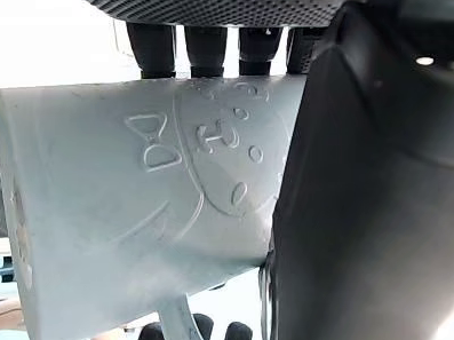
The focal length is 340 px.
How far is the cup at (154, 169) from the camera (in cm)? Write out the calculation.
True size ≈ 6.3 cm
Endpoints: (149, 81), (162, 303)
Apparent size = √((162 − 149)² + (303 − 81)²) = 222 px
Depth = focal length × true size ÷ apparent size = 340 × 6.3 ÷ 222 = 9.6 cm
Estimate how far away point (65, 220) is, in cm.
8.2
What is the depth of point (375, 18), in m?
0.049
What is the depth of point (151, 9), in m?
0.079
